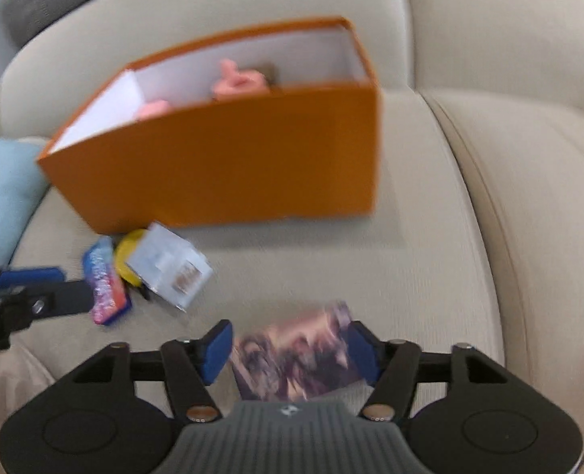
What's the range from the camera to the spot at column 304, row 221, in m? 0.266
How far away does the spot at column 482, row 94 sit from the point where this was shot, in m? 0.376
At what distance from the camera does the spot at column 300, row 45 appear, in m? 0.303
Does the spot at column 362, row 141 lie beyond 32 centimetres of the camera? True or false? false
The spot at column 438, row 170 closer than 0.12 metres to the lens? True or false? false
